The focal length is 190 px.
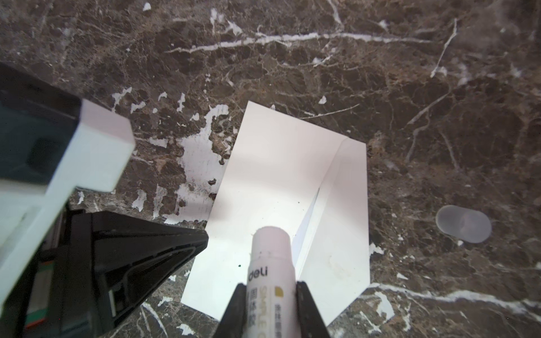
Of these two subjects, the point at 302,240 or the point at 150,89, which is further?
the point at 150,89

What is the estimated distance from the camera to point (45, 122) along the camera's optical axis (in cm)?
6.4

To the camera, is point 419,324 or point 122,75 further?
point 122,75

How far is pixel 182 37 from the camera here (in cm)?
21.6

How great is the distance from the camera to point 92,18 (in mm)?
232

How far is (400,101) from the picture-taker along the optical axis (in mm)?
185

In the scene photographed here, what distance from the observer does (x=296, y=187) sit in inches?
7.72

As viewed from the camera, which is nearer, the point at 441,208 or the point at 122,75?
the point at 441,208

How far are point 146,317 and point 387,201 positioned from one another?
289 millimetres

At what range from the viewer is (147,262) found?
0.407 feet

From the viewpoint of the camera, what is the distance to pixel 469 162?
176mm

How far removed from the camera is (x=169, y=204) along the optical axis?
0.706 feet

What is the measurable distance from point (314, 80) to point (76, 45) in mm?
294

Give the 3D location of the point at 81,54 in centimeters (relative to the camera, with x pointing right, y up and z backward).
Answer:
(-23.2, 13.3, -23.3)

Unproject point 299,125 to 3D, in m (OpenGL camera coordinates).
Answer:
(0.032, 0.043, -0.195)

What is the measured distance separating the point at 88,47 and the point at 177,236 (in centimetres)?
25.6

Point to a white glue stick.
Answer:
[271, 257]

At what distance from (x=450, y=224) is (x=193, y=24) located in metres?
0.32
